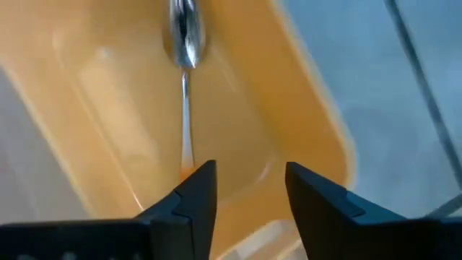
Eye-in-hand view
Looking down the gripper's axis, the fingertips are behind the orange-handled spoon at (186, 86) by 9.4 centimetres.
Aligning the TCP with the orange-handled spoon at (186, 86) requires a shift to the left.
